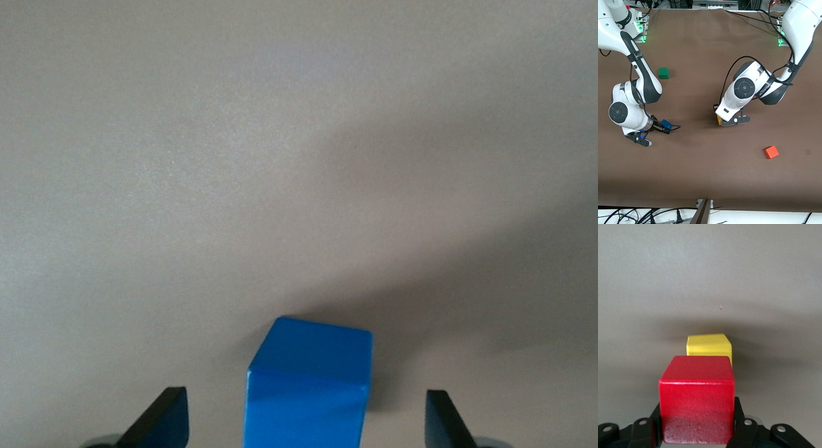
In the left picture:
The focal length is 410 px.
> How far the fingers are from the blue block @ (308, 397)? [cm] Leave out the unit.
0.5
